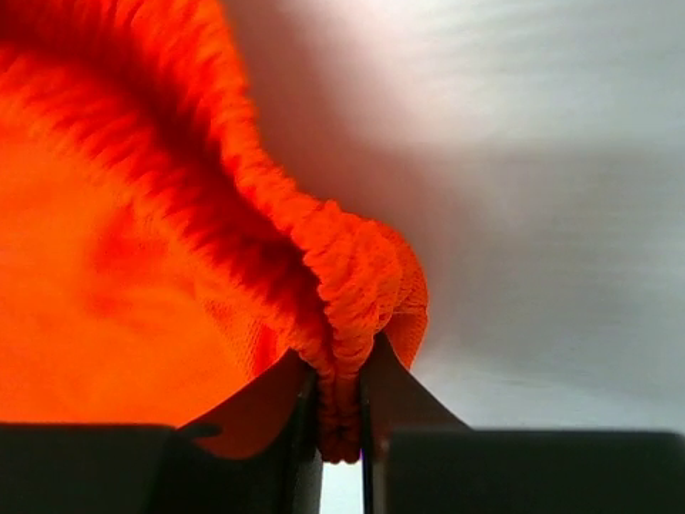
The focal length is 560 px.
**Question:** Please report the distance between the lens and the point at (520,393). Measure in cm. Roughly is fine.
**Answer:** 17 cm

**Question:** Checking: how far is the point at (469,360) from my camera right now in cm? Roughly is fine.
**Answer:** 17 cm

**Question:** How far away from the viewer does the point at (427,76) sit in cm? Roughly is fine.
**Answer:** 12 cm

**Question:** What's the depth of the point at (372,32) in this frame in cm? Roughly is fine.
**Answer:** 12 cm

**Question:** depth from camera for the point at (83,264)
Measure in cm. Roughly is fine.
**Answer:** 18 cm

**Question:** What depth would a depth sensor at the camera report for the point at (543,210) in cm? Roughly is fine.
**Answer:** 13 cm

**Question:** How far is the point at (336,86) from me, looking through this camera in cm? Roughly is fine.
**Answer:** 13 cm

